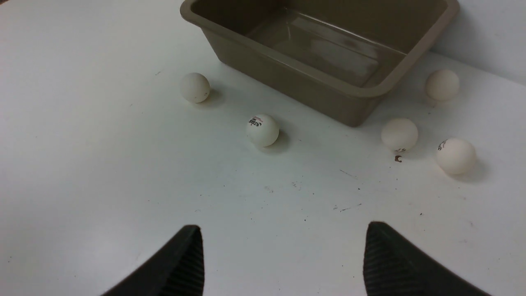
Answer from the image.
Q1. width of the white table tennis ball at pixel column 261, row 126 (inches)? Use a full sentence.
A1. Measured across, the white table tennis ball at pixel column 261, row 126 comes to 1.5 inches.

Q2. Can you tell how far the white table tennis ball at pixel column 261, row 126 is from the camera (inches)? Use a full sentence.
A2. Seen from the camera, the white table tennis ball at pixel column 261, row 126 lies at a depth of 17.1 inches.

